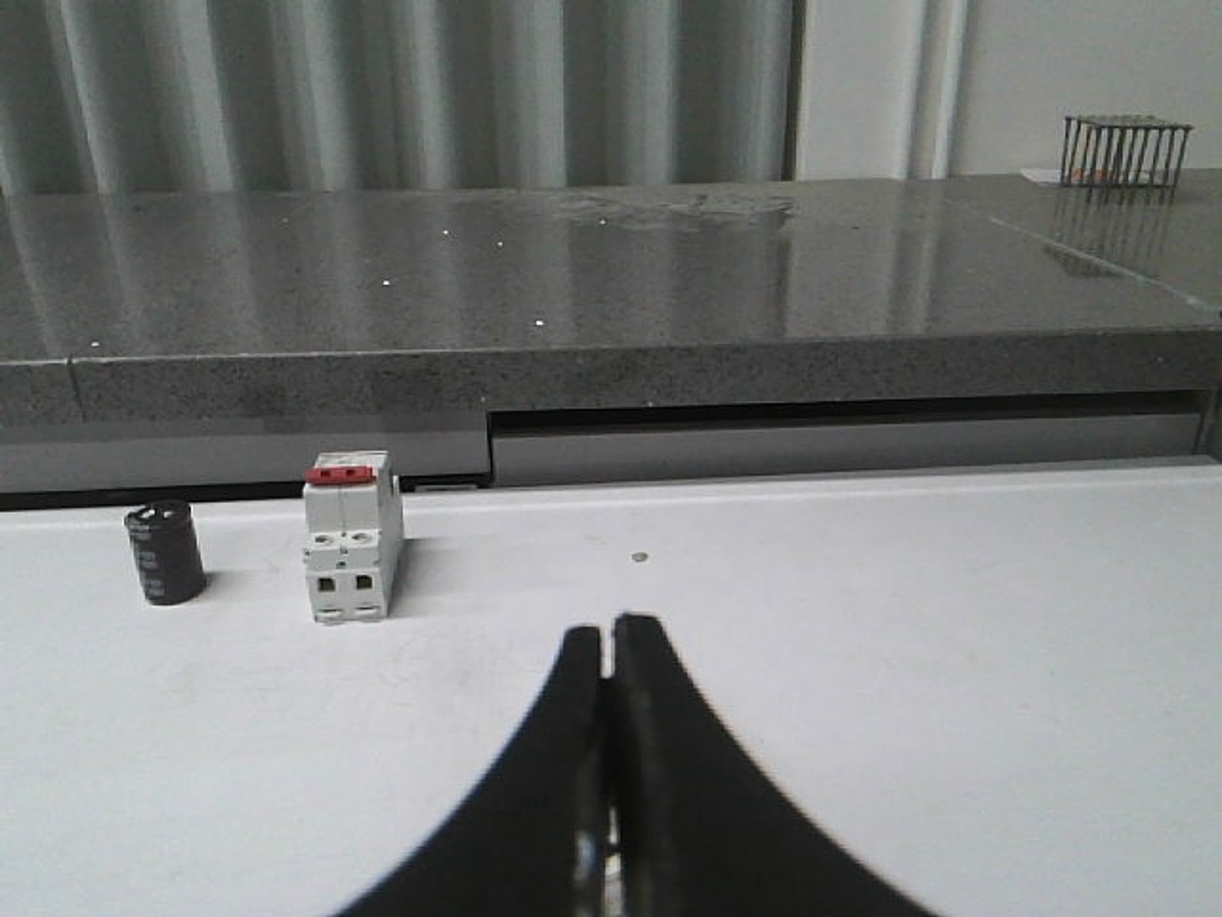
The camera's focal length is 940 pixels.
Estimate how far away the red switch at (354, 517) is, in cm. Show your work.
Actual size ≈ 8.3 cm
Edges: (354, 451), (354, 619)
Size in pixels = 619 - 451 = 168 px
Distance = focal length · actual size / size in pixels = 940 · 8.3 / 168 = 46.4 cm
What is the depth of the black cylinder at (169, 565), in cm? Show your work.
Actual size ≈ 5.2 cm
Edges: (154, 504), (179, 602)
Size in pixels = √((179 - 154)² + (602 - 504)²) = 101 px
Distance = focal length · actual size / size in pixels = 940 · 5.2 / 101 = 48.4 cm
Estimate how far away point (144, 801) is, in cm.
36.0
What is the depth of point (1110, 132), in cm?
105.2
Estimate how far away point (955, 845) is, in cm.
33.7
